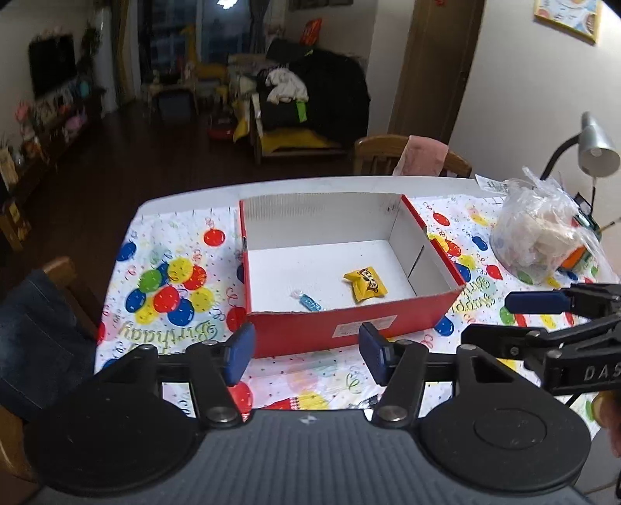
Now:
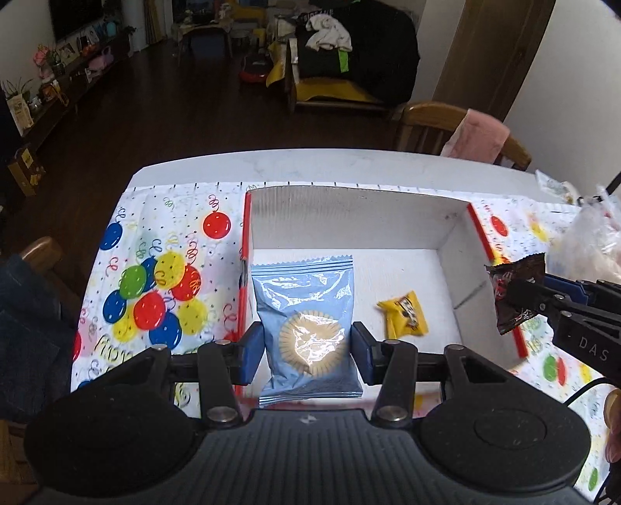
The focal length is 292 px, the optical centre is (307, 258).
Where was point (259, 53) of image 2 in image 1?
[224, 111]
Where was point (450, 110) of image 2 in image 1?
[394, 139]
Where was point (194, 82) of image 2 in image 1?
[166, 142]
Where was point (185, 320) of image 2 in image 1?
[196, 303]
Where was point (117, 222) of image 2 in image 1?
[131, 242]
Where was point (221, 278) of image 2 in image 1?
[222, 272]
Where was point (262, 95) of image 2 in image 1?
[231, 151]
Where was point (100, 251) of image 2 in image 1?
[117, 262]
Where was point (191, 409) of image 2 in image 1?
hidden
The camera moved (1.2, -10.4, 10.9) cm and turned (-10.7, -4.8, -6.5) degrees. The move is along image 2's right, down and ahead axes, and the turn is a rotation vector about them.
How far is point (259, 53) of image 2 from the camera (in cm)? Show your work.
In image 1: (224, 111)
Lens distortion: too large to triangulate
Depth ≈ 236.5 cm
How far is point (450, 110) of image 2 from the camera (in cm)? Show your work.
In image 1: (394, 139)
Lens distortion: too large to triangulate
Depth ≈ 67.6 cm
